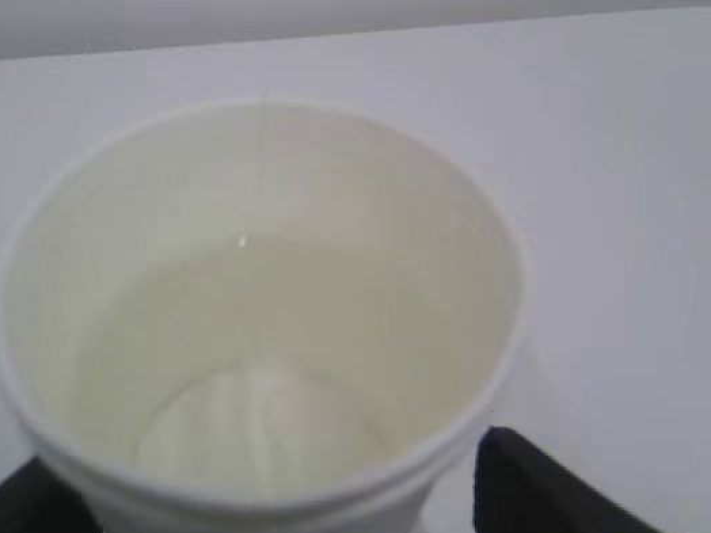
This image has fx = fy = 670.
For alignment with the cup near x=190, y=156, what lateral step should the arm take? Close to 1.7 centimetres left.
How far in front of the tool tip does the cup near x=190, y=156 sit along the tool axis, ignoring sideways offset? 0.9 centimetres ahead.
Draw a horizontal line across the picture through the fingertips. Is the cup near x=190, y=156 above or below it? The cup near x=190, y=156 appears above the fingertips in the picture.
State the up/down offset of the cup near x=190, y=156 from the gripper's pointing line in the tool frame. Go 6.0 centimetres up.
